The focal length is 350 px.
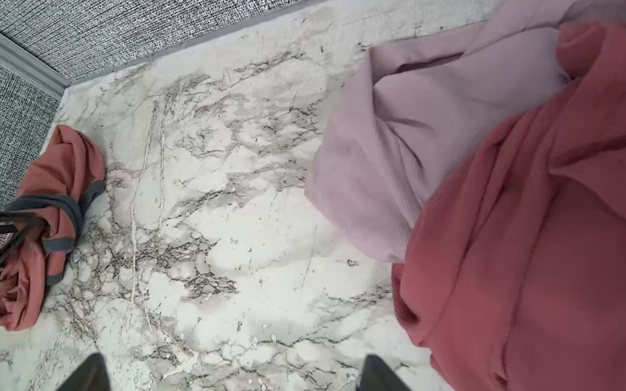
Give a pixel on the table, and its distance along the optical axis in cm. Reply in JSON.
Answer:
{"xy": [109, 236], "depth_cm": 43.6}

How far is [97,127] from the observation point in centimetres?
54.3

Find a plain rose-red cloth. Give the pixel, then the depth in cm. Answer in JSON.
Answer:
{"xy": [590, 228], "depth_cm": 19.7}

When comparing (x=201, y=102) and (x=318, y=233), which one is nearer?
(x=318, y=233)

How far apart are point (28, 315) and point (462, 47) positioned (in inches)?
22.87

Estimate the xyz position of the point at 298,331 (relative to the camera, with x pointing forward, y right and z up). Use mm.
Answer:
(300, -15, -105)

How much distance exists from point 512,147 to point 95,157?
51.3 centimetres

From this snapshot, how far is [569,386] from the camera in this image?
0.648 ft

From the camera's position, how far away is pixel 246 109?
1.334 ft

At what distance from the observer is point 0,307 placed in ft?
1.381

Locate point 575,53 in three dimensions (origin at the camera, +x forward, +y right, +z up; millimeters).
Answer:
(204, 126, 67)

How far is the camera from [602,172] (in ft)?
0.599

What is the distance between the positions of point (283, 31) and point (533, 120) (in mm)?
301

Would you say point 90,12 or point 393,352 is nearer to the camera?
point 393,352

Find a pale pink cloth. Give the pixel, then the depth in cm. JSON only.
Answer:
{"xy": [399, 135], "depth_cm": 26.3}

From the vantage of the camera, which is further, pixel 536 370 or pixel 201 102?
pixel 201 102

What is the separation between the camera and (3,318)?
420 millimetres

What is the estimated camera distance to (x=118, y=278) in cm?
40.4

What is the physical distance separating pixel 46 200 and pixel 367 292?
16.48 inches

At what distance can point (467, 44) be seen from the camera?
0.314 meters
